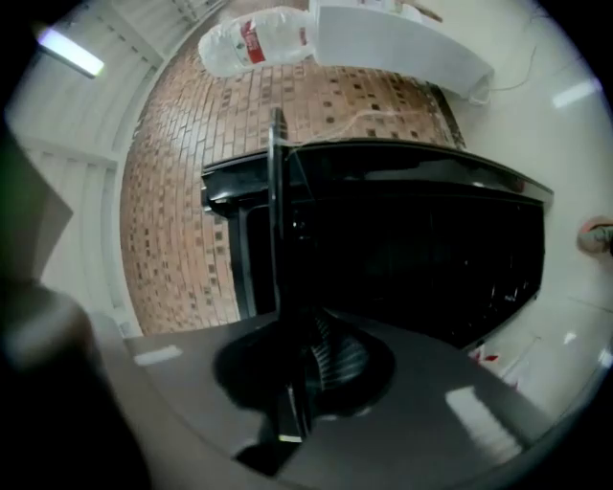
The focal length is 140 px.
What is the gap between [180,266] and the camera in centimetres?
59.8

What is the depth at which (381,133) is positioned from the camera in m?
0.508

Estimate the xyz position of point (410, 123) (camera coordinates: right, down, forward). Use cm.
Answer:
(49.6, -56.5, 49.4)

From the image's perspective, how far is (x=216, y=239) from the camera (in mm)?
578

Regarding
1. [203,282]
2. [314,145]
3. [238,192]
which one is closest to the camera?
[314,145]

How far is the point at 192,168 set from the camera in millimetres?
568

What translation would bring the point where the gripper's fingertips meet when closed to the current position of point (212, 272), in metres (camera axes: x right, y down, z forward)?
(-0.437, 0.096, 0.481)

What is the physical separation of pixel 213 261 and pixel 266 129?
2.119ft

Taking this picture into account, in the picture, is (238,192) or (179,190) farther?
(179,190)

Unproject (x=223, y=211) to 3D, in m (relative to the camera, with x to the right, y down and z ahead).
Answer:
(-0.117, -0.039, 0.181)

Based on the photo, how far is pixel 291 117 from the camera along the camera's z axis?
527 millimetres

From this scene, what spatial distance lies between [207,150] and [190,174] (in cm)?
14.9

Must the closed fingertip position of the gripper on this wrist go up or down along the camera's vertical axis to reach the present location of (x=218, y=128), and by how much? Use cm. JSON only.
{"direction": "up", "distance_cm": 61.8}

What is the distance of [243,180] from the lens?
5.72 inches

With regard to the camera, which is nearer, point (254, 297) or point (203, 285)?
point (254, 297)

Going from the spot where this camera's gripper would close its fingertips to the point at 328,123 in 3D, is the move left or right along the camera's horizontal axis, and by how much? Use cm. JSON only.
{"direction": "right", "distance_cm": 9.3}

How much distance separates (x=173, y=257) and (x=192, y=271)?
0.487ft

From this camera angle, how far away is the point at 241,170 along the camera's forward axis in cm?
13.8

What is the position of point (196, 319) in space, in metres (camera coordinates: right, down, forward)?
(-0.605, 0.430, 0.610)

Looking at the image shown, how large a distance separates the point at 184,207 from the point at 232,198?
68.1 centimetres

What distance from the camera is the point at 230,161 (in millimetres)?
133

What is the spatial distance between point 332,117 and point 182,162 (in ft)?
2.605

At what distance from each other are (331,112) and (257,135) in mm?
351

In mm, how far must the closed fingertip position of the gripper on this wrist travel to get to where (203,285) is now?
720

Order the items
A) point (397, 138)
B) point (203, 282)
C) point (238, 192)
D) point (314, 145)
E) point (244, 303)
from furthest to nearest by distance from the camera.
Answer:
point (203, 282) > point (397, 138) > point (244, 303) > point (238, 192) > point (314, 145)

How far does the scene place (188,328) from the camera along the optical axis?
619mm
